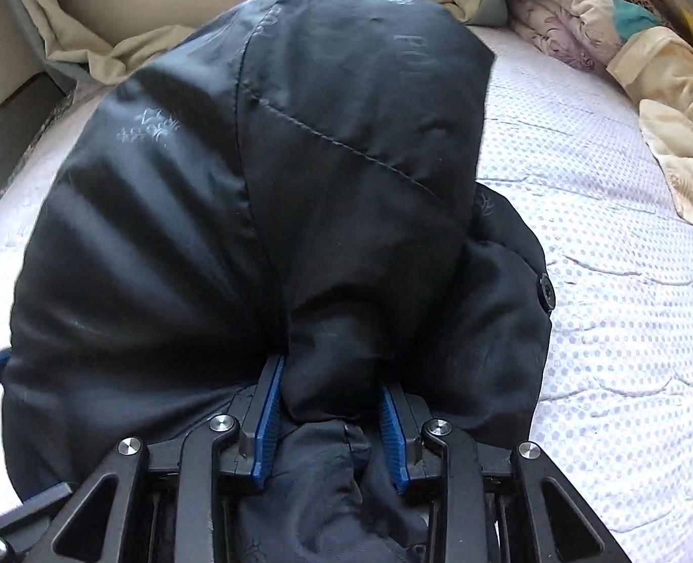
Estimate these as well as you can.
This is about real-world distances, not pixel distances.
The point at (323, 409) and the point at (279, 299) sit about 40 millimetres from each other.
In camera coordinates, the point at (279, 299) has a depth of 106 millimetres.
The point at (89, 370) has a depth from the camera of 87 millimetres.
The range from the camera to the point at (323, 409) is 93 millimetres.
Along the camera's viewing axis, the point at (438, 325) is 102 millimetres out.
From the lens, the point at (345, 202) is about 94 millimetres away.
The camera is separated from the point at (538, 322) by 103 millimetres.
